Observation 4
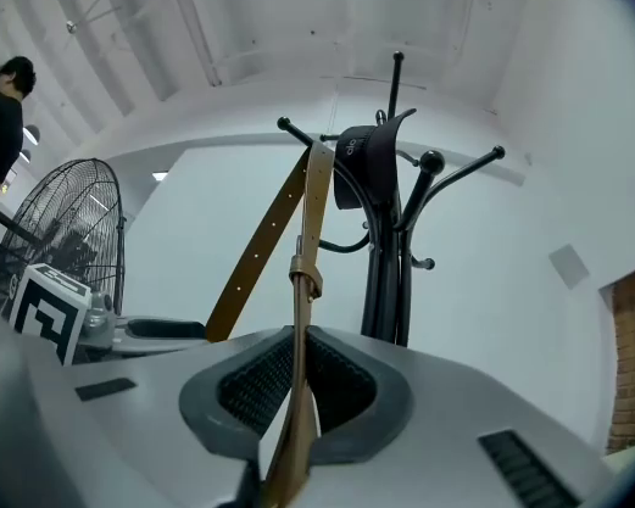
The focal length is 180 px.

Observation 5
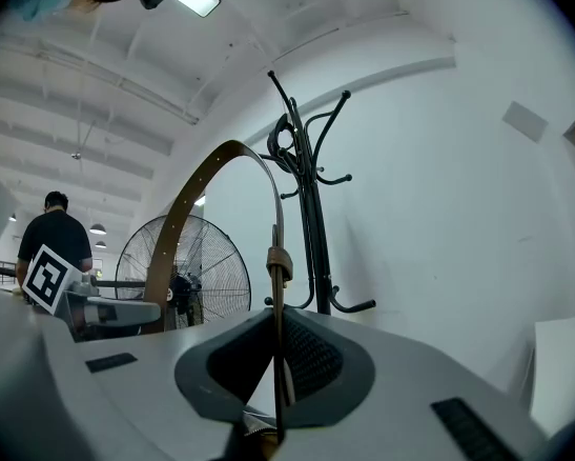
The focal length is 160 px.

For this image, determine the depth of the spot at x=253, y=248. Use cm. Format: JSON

{"value_cm": 98.4}

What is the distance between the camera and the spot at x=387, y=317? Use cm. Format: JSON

{"value_cm": 55.1}

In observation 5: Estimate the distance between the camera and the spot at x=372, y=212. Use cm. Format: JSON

{"value_cm": 66.1}

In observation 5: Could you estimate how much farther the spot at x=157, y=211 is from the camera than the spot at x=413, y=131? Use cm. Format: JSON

{"value_cm": 167.8}

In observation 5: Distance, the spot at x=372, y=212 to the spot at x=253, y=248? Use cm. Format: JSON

{"value_cm": 70.2}

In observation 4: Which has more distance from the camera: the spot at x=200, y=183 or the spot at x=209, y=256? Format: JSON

{"value": "spot at x=200, y=183"}

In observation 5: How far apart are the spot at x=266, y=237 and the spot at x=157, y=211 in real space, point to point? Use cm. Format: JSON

{"value_cm": 254.8}

